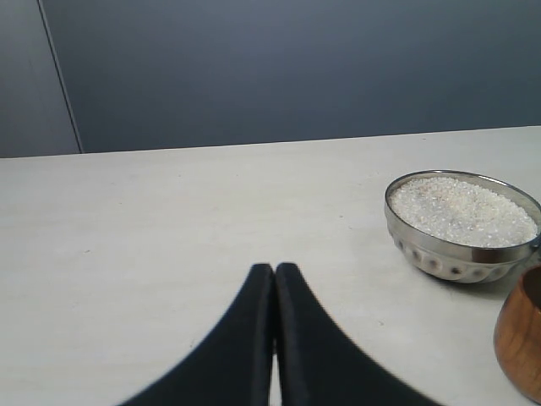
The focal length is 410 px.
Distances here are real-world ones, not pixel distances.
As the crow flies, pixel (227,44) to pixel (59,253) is 55 cm.
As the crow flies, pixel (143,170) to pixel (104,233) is 16 cm.
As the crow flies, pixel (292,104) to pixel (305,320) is 87 cm.
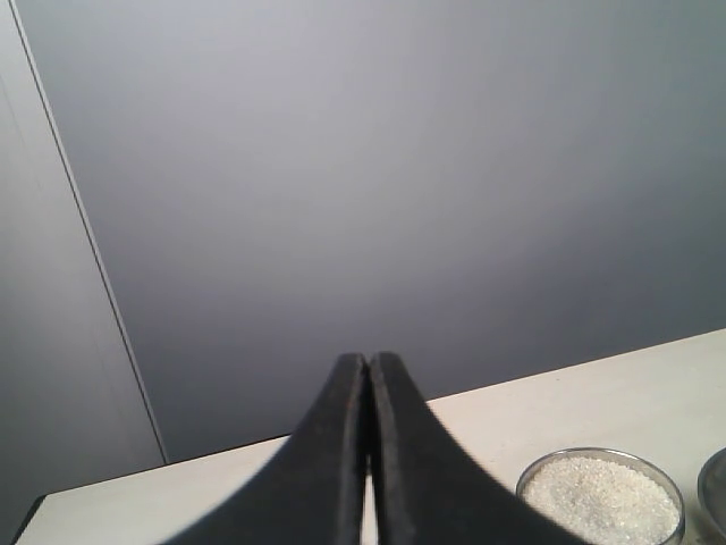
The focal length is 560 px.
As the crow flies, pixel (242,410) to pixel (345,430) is 103 cm.
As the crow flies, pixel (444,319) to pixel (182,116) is 58 cm.
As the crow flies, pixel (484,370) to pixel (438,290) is 20 cm.
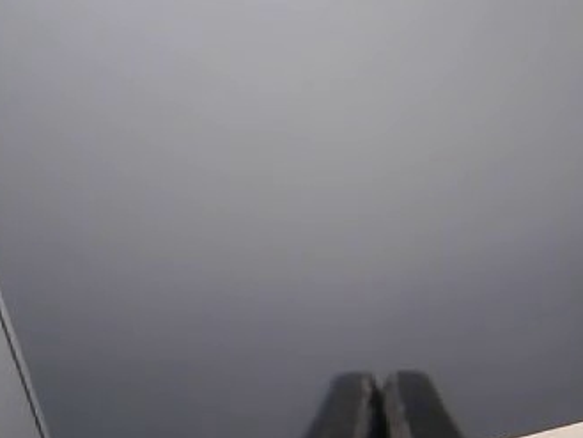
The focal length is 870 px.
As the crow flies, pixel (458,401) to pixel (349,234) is 26 cm.
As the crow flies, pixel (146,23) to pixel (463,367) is 54 cm.
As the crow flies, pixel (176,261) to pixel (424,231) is 28 cm.
